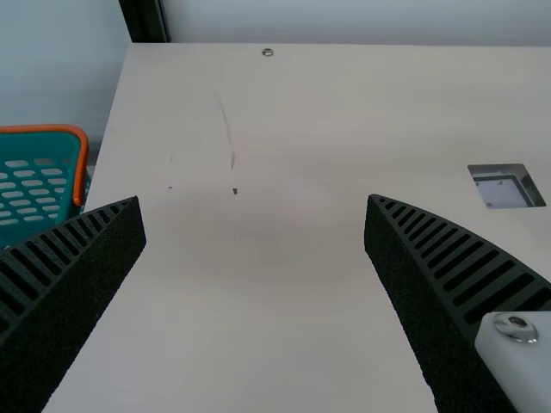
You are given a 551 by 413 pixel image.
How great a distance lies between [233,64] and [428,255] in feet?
1.20

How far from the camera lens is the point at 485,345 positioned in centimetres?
6.3

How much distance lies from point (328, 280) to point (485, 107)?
288mm

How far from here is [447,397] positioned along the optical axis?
74mm

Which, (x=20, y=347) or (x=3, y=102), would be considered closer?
(x=20, y=347)

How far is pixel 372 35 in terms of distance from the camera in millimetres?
472

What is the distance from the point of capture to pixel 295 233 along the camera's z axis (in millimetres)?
284

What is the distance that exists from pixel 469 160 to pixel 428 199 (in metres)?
0.07

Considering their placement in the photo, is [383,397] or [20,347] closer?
[20,347]

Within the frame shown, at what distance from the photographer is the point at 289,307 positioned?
252 millimetres

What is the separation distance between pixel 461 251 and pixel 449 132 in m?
0.32

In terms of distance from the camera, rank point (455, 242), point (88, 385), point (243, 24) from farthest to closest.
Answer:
point (243, 24) > point (88, 385) > point (455, 242)

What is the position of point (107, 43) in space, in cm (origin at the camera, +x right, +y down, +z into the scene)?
(-23.1, -21.6, 45.6)

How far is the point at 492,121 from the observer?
0.37 metres

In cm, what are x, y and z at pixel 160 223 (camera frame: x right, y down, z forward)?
(-9.7, 1.9, 28.2)

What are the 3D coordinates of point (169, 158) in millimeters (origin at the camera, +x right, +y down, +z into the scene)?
(-101, -40, 318)

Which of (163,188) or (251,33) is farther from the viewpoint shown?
(251,33)

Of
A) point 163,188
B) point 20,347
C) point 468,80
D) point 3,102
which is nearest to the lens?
point 20,347

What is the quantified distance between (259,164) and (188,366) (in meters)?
0.18

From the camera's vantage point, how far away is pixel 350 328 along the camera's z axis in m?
0.25

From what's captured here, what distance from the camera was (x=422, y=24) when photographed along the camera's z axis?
46.3cm

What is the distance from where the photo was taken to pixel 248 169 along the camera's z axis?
0.32m

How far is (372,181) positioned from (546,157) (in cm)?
19.5
